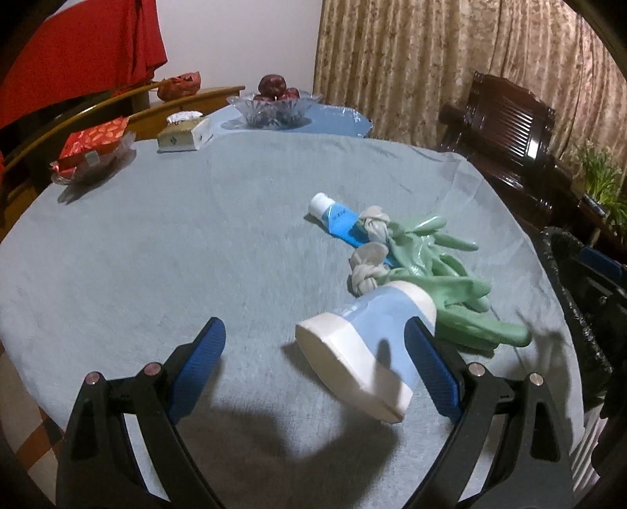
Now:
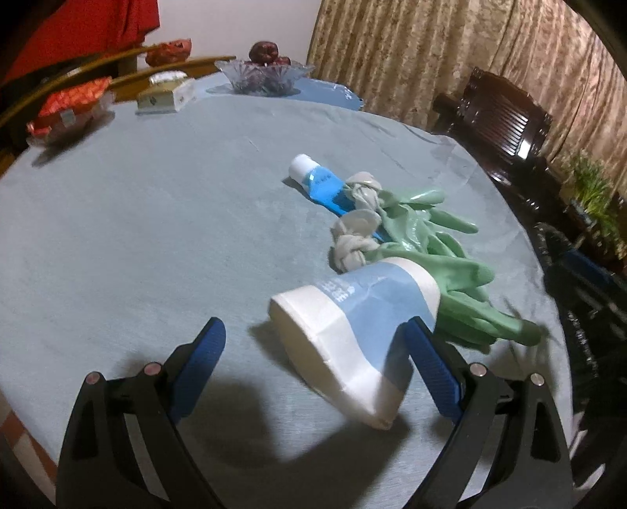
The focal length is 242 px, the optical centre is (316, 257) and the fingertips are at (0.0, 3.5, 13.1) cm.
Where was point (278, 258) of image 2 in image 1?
[305, 288]
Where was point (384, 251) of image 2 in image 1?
[391, 276]
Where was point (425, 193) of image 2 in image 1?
[428, 220]
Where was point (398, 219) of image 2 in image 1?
[405, 246]
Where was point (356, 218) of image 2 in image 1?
[368, 250]
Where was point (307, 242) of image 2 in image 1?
[329, 273]
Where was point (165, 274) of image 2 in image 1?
[208, 305]
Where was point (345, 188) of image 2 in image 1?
[358, 223]
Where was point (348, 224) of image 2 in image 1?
[362, 255]
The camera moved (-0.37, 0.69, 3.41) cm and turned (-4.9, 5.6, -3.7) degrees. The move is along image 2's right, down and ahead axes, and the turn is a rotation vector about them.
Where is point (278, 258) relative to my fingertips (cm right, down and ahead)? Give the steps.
Match in image 1: (305, 288)
Lens distortion: small
Without the rotation = (305, 288) rotated by (4.9, -5.6, 3.7) degrees = (280, 266)
Disparity in y = 266 − 258 = 8 px, too small to triangulate
Depth by eye ≈ 17.0 cm
Right of the camera = (x − centre x) × depth / focal length = (278 − 316) × 17.0 / 242 = -2.7 cm
Down from the camera = (y − centre y) × depth / focal length = (258 − 257) × 17.0 / 242 = 0.1 cm
Offset = (right, down, depth) − fingertips = (-2.7, 0.1, 17.0) − (0.0, 3.5, 13.1) = (-2.7, -3.4, 3.9) cm
Between the fingers? no
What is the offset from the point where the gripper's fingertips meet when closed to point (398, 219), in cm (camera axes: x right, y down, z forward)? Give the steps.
Match in image 1: (405, 246)
Lens distortion: small
Without the rotation = (405, 246) rotated by (4.9, -5.6, 3.7) degrees = (381, 231)
Disparity in x = 381 − 398 = -17 px
Pixels from centre = 381 − 316 = 65 px
Depth = (focal length × move right − pixels from centre × move ahead) / disparity = (242 × (-0.37) − 65 × 3.41) / (-17) = (-89.54 − 221.65) / (-17) = -311.19 / (-17) = 18.3 cm
Right of the camera ≈ 6.6 cm
Down from the camera ≈ -3.0 cm
Offset = (right, down, depth) − fingertips = (6.6, -3.0, 18.3) − (0.0, 3.5, 13.1) = (6.6, -6.5, 5.2) cm
Between the fingers? no
